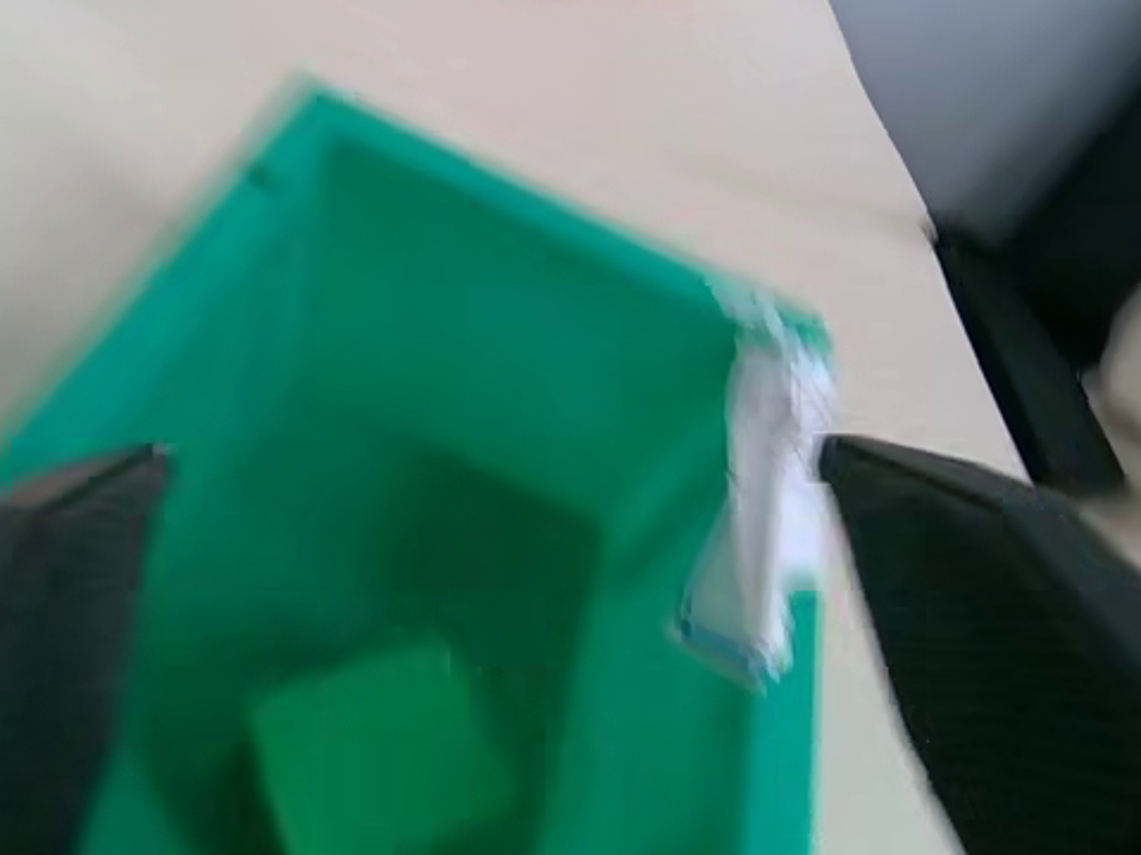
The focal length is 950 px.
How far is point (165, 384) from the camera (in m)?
0.149
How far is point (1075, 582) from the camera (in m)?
0.065
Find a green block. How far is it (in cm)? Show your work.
Position in the image: (382, 768)
Edges: (271, 805), (486, 734)
Span in the image = sqrt((486 - 271)**2 + (805 - 734)**2) = 226 px
Physical span ~ 4.0 cm
Depth = focal length * physical span / span in the image = 950 * 4.0 / 226 = 16.8 cm
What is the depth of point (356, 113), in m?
0.187
